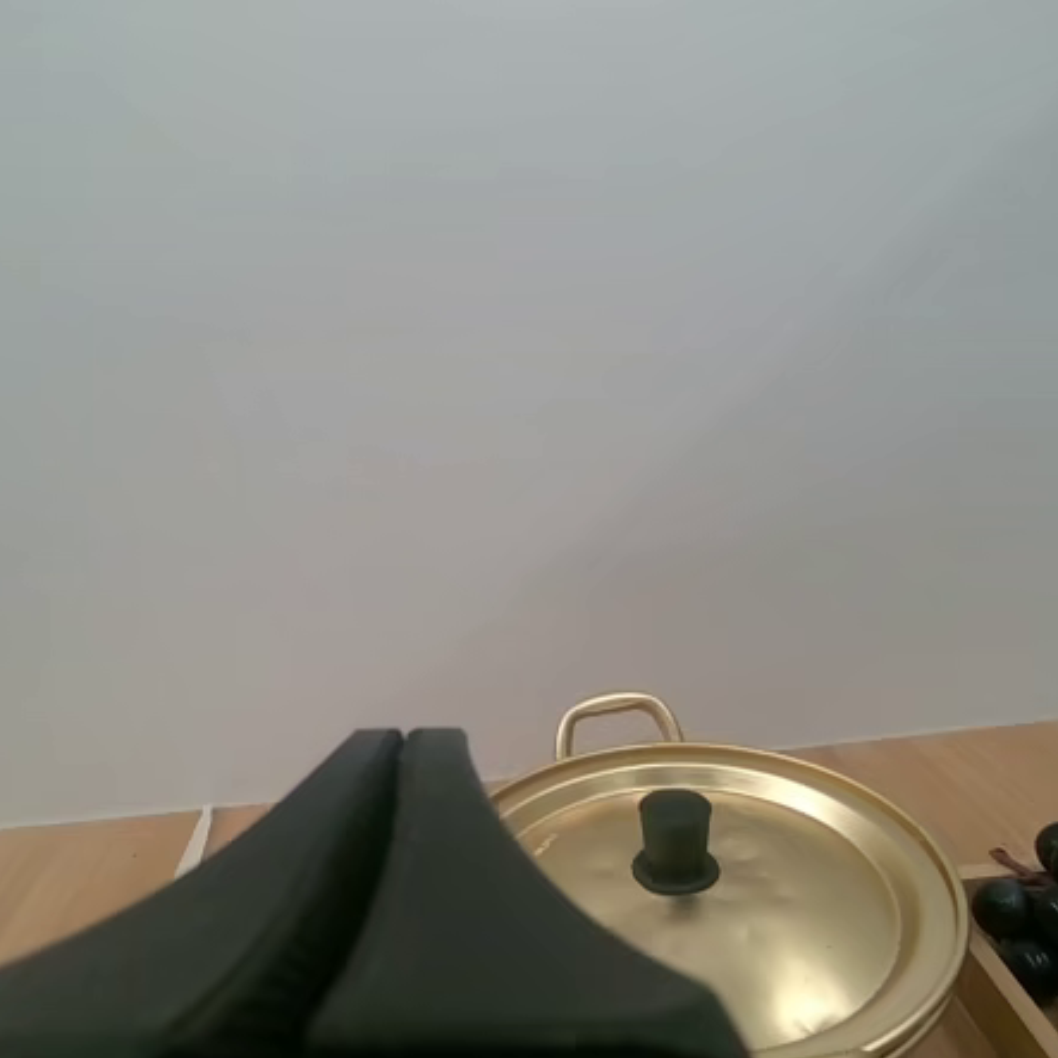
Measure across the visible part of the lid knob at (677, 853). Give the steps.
True span ≈ 3.2 cm
Edge pixels: (677, 789), (677, 894)
Span in pixels = 894 - 789 = 105 px
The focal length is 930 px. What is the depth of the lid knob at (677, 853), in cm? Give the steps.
Distance from the camera = focal length × true span / span in pixels = 930 × 3.2 / 105 = 28.3 cm
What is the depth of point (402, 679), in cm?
49.6
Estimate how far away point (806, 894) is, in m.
0.285
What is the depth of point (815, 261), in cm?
44.4
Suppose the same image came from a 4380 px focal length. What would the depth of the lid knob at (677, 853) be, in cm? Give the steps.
Distance from the camera = focal length × true span / span in pixels = 4380 × 3.2 / 105 = 133.5 cm
